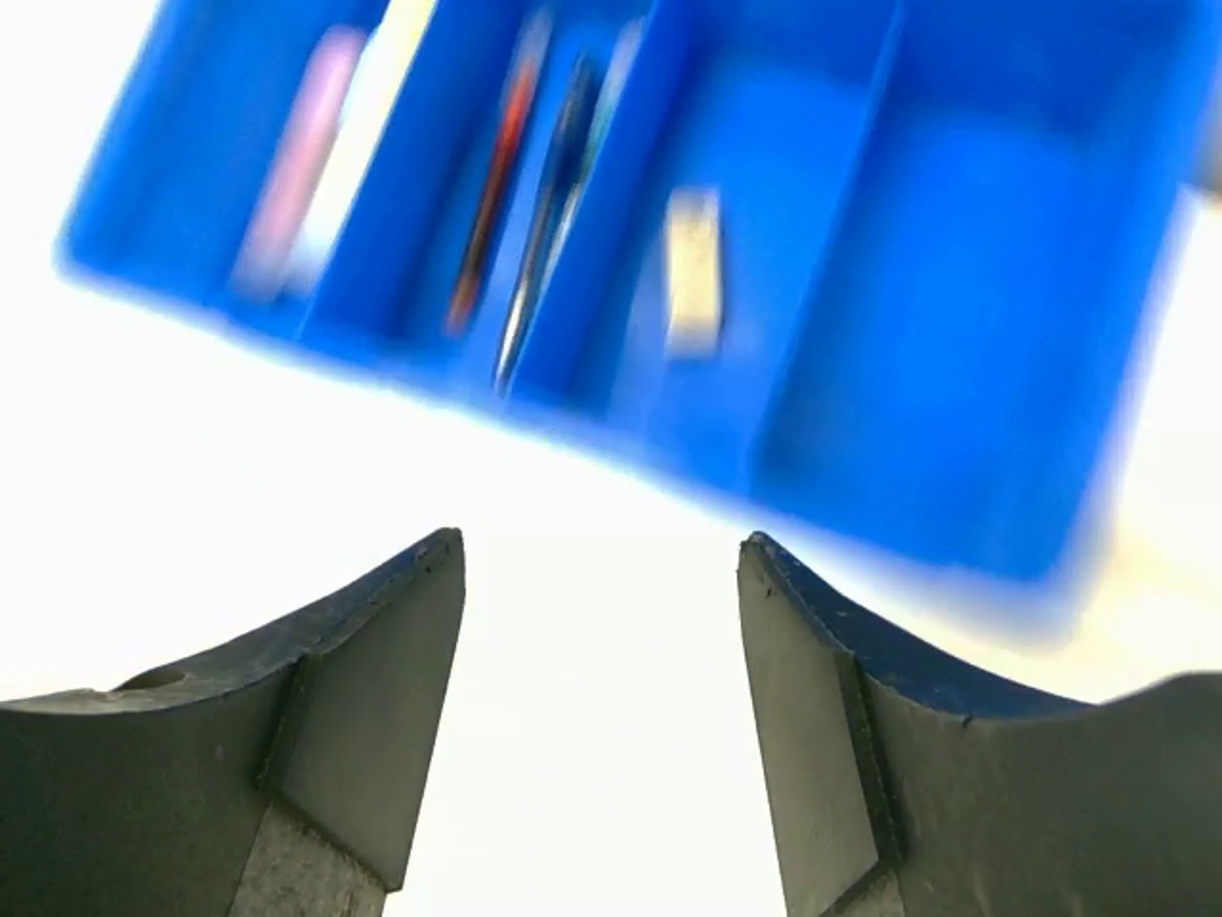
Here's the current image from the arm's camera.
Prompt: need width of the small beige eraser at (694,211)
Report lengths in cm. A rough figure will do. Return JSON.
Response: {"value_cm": 2}

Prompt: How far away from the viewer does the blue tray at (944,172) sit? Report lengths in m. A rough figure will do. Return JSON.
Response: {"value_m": 0.30}

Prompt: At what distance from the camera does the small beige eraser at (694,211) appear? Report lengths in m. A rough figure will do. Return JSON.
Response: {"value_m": 0.31}

